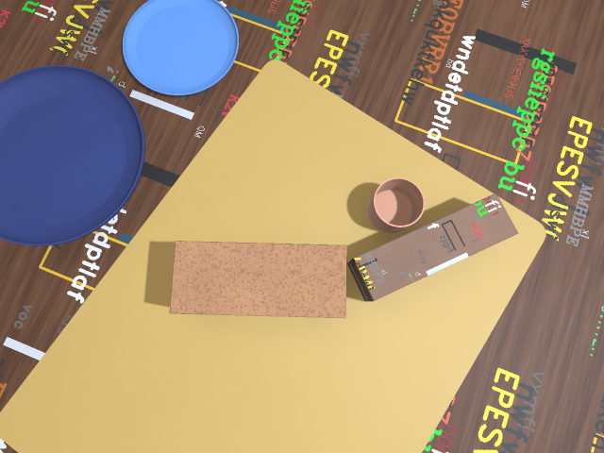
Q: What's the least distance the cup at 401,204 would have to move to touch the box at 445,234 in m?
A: 0.006
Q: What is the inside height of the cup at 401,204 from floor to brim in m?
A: 0.039
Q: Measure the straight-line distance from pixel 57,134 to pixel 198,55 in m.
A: 0.188
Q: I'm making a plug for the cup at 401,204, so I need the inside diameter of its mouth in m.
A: 0.049
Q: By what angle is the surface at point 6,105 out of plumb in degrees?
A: 67
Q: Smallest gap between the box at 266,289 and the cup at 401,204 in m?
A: 0.053
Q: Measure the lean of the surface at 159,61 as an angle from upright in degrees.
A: 90
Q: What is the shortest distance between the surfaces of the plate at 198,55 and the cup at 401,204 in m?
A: 0.223
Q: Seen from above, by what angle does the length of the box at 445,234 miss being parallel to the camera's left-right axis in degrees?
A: 24
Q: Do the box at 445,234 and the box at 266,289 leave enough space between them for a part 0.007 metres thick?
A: Yes.
